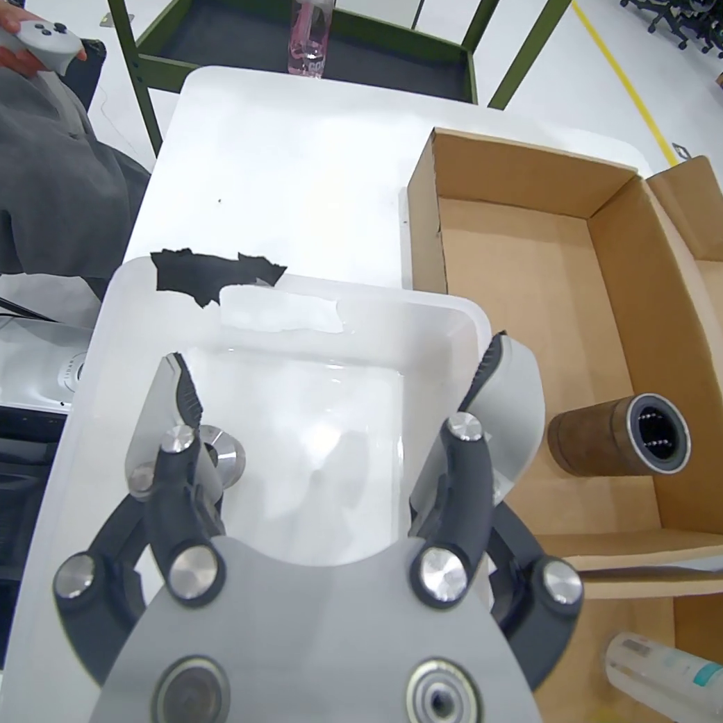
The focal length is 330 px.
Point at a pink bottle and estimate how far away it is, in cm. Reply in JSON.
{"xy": [312, 7], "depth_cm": 55.2}
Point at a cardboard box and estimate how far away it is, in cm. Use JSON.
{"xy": [611, 270], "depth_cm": 31.4}
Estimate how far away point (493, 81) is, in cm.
156.3
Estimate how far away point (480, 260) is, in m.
0.311
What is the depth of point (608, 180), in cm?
30.1
